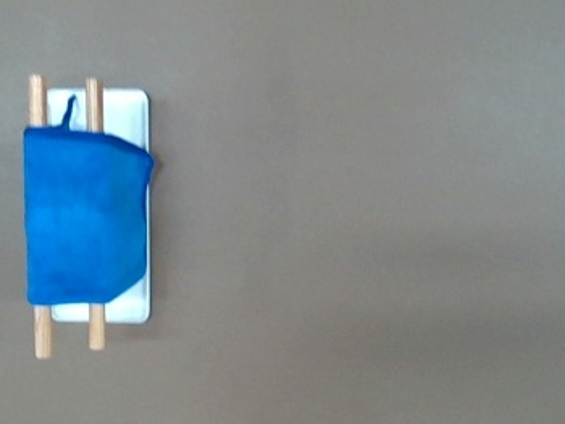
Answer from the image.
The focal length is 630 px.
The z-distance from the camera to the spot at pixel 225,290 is 65.7 centimeters.
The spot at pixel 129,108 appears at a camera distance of 63.6 centimeters.
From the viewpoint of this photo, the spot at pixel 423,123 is 65.6 centimeters away.
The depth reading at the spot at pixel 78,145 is 51.8 centimeters.
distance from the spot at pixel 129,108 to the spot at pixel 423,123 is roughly 30.1 centimeters
